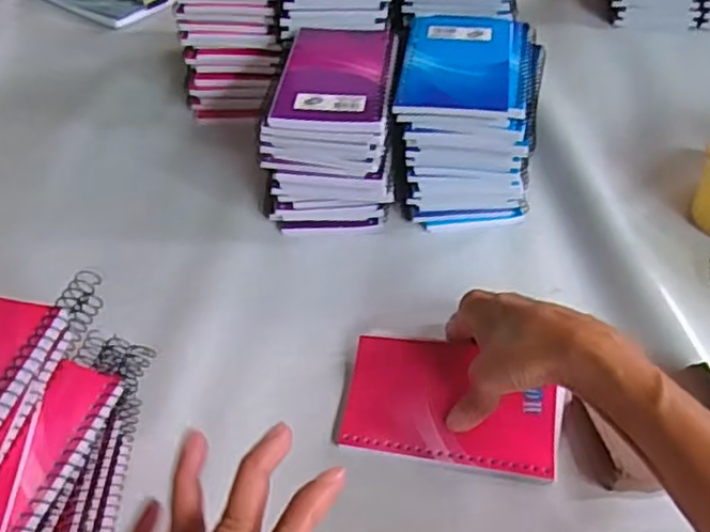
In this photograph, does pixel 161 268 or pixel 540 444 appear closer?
pixel 540 444

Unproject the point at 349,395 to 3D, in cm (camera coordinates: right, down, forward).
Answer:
(-0.4, 8.5, 44.7)

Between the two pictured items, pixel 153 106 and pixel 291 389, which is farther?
pixel 153 106

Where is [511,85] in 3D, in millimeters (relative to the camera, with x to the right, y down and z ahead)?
(117, -134, 512)

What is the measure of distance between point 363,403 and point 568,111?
389mm

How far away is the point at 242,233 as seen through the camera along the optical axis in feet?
1.850

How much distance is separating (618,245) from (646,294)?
51 mm

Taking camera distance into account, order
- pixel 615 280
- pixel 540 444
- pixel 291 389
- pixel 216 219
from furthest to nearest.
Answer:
pixel 216 219 → pixel 615 280 → pixel 291 389 → pixel 540 444

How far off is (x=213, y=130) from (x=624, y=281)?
1.297 ft

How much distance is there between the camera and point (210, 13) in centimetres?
62.9

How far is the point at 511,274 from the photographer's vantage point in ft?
1.741

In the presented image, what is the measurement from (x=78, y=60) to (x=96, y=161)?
0.209 metres

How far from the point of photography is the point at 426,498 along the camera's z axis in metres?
0.402

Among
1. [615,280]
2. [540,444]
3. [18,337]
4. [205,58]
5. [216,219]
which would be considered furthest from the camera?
[205,58]

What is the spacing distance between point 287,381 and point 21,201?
30.0 centimetres

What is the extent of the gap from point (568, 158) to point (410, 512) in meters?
0.359

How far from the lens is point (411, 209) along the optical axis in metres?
0.570

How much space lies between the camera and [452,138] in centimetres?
51.6

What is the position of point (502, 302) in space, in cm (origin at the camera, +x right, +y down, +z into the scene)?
(8.2, 2.1, 38.2)

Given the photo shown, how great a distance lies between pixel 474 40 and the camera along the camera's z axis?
1.822 ft

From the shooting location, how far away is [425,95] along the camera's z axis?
19.83 inches

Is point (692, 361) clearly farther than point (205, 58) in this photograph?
No

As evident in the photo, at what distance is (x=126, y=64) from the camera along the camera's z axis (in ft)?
2.484
